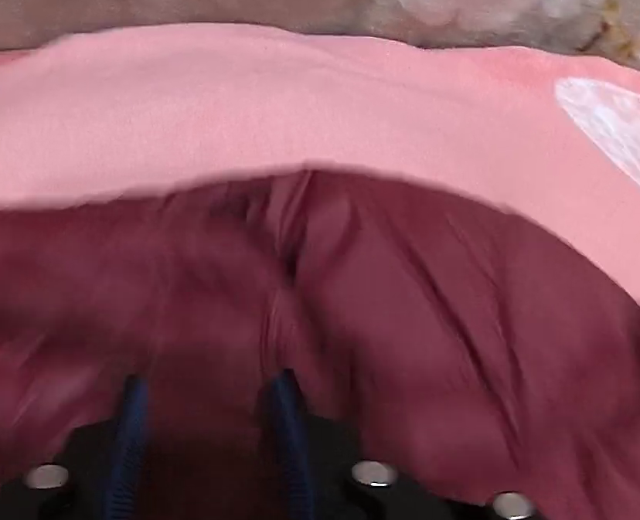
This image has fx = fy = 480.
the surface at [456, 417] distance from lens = 12 cm
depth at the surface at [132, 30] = 26 cm
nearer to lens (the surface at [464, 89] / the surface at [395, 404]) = The surface at [395, 404]
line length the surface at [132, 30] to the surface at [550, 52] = 29 cm
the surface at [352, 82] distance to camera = 24 cm
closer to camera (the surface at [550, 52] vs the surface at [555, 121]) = The surface at [555, 121]
